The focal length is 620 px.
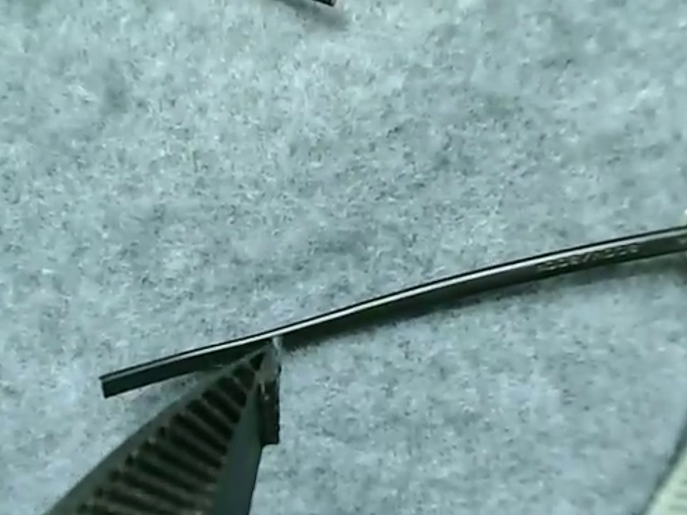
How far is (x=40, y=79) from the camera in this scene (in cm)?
14.7

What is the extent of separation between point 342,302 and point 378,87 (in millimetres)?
48

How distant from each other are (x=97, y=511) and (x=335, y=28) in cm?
10.8

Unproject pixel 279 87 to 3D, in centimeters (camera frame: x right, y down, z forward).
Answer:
(-1.5, -3.8, 14.2)

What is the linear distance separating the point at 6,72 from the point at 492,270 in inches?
4.83

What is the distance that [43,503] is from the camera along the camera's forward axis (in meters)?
0.15

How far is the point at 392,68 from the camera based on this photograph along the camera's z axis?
140 millimetres

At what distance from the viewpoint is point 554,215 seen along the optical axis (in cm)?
13.9

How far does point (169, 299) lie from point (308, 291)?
0.03 m

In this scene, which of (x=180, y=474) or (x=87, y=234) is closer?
(x=180, y=474)

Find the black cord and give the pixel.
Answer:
(424, 292)

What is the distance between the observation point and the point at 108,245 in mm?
146

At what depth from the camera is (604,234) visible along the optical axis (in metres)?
0.14

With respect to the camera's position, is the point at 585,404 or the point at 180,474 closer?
the point at 180,474

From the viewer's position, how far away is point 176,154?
14.4 centimetres

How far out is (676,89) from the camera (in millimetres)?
136

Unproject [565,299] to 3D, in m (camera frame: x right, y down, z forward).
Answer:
(0.048, 0.009, 0.139)
